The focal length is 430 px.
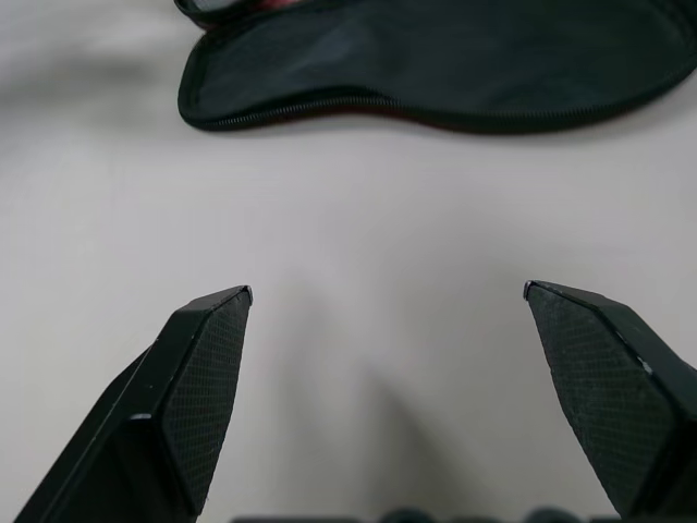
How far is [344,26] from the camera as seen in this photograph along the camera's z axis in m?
0.252

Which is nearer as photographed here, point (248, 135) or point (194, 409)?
point (194, 409)

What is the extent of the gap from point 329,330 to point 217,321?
71mm

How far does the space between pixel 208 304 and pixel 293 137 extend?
150 mm

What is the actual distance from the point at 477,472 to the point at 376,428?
30mm

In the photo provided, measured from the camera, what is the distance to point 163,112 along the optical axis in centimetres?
24.6

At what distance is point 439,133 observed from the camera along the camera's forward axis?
20.1cm

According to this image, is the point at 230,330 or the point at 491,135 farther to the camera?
the point at 491,135

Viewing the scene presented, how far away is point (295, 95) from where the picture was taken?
217 millimetres

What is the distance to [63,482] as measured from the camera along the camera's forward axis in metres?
0.053

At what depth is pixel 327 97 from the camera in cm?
21.3

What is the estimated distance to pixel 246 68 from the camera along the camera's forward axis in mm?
246

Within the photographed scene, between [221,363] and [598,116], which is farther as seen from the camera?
[598,116]

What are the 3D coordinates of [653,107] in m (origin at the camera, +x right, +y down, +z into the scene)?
(0.143, -0.071, 0.196)

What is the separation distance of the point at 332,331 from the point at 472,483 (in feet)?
0.202

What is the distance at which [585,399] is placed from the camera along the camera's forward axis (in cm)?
7.8

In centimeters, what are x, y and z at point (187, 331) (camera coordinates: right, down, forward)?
(-2.6, 1.2, 7.2)

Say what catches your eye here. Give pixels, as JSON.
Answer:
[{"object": "case", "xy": [436, 56]}]
